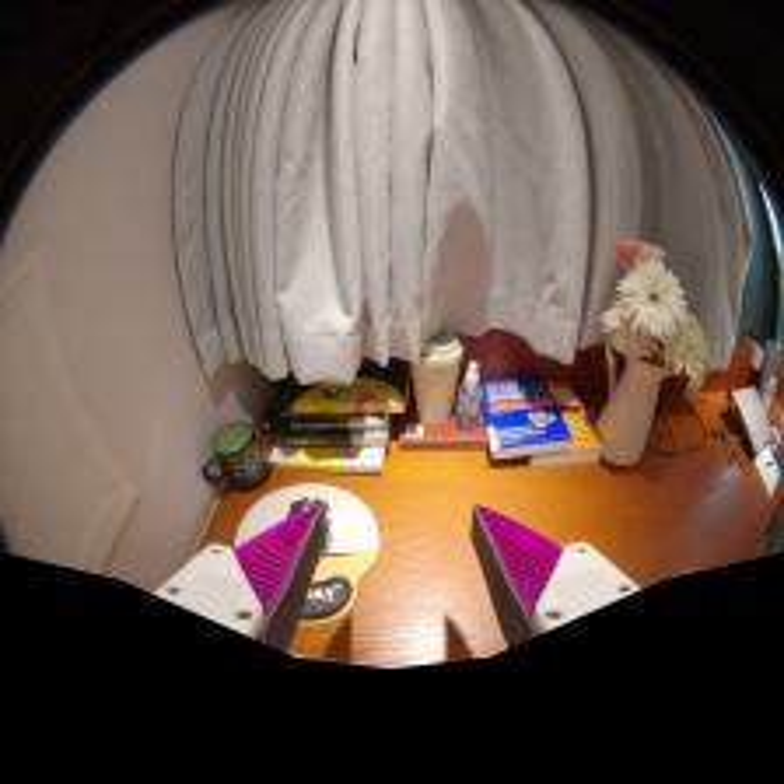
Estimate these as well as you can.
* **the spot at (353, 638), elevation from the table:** 0 inches
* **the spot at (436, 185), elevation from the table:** 17 inches
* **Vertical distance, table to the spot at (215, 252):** 15 inches
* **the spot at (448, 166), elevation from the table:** 18 inches
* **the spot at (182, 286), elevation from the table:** 14 inches
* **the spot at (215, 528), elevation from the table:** 0 inches
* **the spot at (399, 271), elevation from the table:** 13 inches
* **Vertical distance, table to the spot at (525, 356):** 4 inches
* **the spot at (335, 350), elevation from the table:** 9 inches
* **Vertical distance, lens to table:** 16 inches
